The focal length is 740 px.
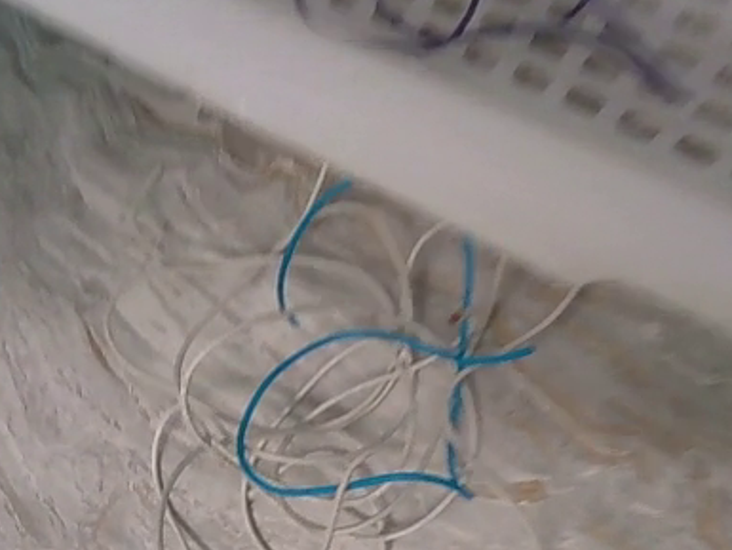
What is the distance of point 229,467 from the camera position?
0.720ft

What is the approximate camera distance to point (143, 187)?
24.9 cm

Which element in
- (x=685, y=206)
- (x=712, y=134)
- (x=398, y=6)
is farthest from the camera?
(x=398, y=6)

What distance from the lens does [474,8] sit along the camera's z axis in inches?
8.30

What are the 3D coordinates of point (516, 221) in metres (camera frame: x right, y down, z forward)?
(0.019, -0.007, 0.095)

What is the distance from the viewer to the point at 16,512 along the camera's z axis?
0.800 ft

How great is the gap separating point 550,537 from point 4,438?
18.3 cm

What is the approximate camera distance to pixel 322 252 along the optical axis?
22.2cm

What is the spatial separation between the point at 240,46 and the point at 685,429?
0.447 feet

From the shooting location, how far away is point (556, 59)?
20.0 centimetres

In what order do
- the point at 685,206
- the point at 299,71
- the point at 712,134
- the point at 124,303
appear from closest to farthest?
the point at 685,206 < the point at 299,71 < the point at 712,134 < the point at 124,303

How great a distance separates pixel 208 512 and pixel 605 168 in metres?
0.171

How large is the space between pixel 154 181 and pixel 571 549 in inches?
6.68

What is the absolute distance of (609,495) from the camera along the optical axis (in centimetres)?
18.0

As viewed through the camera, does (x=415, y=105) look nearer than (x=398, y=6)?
Yes

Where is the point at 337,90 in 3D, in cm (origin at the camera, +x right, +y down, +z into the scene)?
(-0.4, -2.6, 10.7)

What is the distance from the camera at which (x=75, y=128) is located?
0.263 m

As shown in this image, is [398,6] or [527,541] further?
[398,6]

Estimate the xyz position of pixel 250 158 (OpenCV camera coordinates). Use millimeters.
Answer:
(-36, -35, 236)

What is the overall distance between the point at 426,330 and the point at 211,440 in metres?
0.074

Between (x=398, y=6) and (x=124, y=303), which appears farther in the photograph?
(x=124, y=303)

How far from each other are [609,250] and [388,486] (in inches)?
5.08

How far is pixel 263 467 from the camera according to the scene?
0.216 meters
